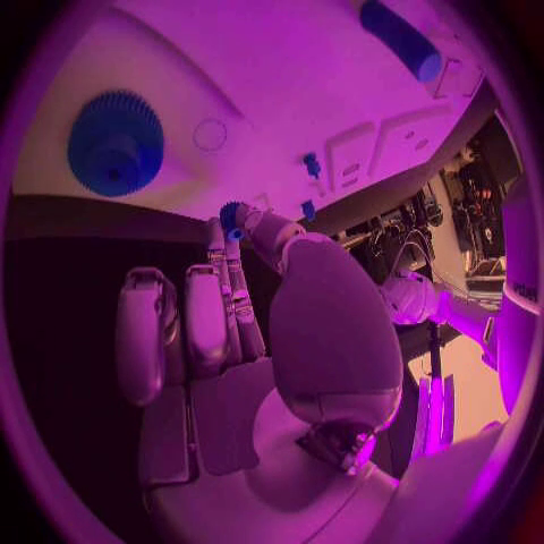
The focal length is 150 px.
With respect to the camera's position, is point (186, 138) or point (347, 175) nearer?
point (186, 138)

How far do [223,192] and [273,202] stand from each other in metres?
0.08

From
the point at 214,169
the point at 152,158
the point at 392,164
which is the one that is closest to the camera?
the point at 152,158

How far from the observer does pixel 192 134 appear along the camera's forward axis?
78mm

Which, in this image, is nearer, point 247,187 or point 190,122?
point 190,122

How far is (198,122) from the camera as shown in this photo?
73 mm

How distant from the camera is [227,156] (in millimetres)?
108

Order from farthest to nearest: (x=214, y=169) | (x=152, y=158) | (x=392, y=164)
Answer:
(x=392, y=164)
(x=214, y=169)
(x=152, y=158)

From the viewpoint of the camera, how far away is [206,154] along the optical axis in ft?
0.32

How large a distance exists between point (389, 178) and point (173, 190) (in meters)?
0.34

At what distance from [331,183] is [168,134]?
0.660ft

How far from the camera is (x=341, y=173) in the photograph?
170 mm

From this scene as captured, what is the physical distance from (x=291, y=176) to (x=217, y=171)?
0.281 feet

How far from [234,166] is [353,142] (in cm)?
11.8

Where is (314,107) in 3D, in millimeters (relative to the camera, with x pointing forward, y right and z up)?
(83, 33, 95)

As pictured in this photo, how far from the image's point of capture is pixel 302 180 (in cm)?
17.6

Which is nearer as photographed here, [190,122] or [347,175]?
[190,122]

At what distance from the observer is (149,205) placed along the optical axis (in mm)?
117

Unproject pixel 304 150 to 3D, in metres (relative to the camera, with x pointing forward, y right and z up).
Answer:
(0.127, 0.035, 0.093)

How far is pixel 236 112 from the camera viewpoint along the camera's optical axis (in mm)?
77

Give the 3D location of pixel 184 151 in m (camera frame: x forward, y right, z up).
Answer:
(0.086, -0.060, 0.069)

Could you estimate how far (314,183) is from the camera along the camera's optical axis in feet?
0.62

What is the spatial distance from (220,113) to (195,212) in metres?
0.11
